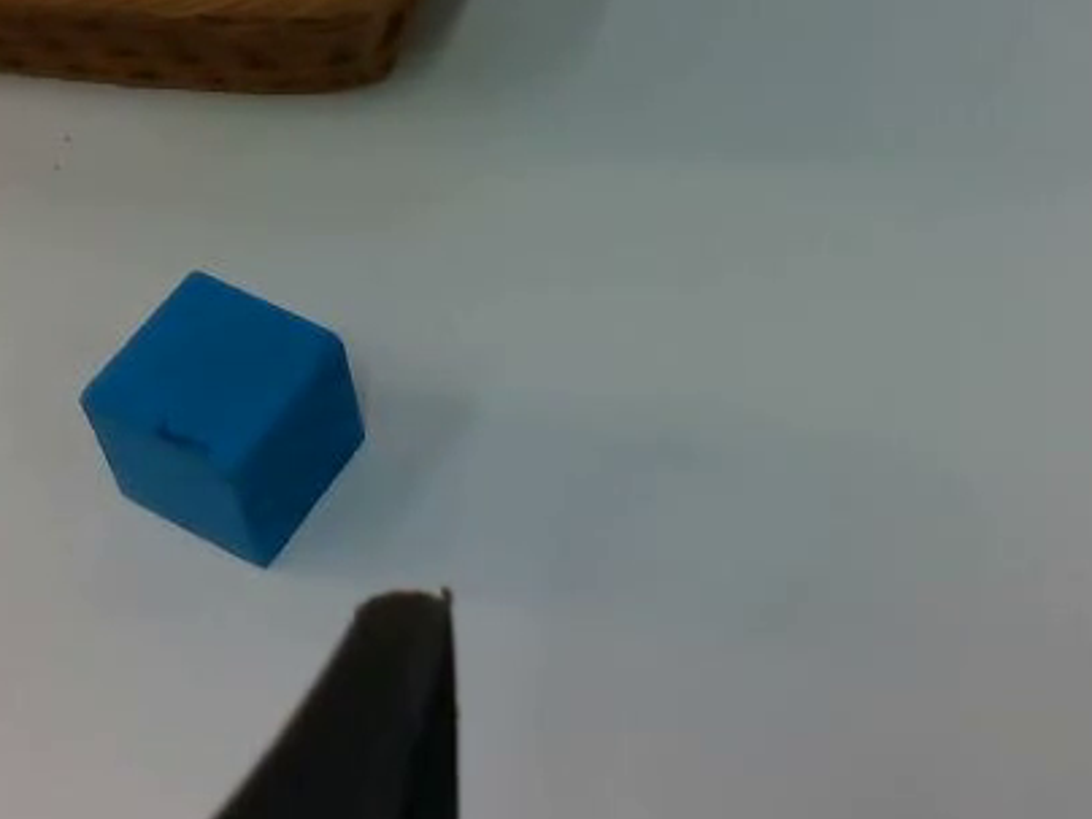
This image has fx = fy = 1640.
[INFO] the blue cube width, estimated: 6.5 centimetres
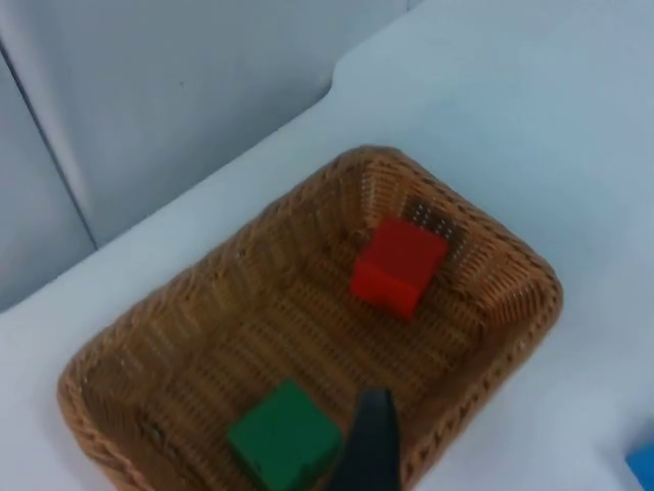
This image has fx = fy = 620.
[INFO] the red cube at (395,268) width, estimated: 4.7 centimetres
